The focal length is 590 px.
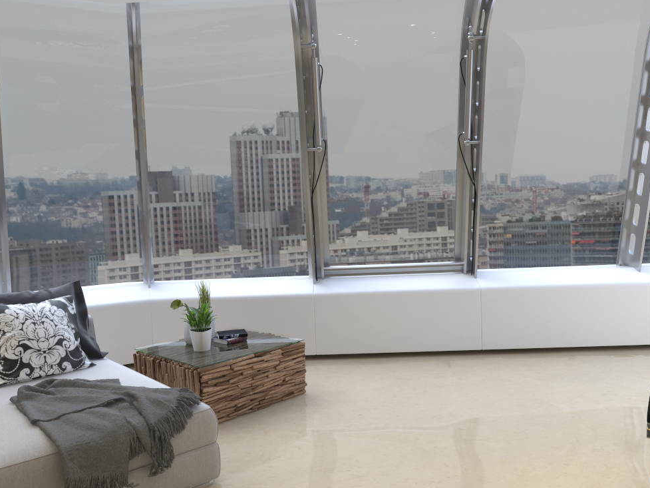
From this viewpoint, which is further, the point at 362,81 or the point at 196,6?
the point at 362,81

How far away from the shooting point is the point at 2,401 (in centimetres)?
319

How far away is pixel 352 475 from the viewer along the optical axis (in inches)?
124

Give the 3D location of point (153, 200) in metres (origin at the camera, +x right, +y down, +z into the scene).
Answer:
(-1.68, -0.42, 5.77)

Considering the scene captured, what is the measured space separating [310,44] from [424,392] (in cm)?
297

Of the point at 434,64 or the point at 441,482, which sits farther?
the point at 434,64

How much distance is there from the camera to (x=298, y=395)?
452 centimetres

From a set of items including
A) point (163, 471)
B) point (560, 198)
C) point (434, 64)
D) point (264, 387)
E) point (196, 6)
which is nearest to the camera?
point (163, 471)

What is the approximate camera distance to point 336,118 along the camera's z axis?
5447mm

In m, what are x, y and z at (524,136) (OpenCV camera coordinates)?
(1.85, -1.00, 5.46)

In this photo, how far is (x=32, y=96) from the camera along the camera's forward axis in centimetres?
502

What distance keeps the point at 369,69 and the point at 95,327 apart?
11.1 feet

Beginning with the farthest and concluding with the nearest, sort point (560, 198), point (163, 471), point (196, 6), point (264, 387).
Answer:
point (560, 198), point (196, 6), point (264, 387), point (163, 471)

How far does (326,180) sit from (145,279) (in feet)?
6.95

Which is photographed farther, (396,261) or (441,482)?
(396,261)

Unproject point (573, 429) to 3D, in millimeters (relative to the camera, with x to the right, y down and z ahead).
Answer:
(1540, 1147, 3646)

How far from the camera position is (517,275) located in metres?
5.62

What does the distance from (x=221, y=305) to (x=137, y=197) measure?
135 cm

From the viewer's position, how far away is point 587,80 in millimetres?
5271

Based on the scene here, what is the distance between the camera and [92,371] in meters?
3.73

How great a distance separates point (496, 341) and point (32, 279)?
435cm

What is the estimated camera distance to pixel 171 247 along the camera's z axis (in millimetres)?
5937

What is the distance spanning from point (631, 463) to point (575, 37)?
3612 millimetres
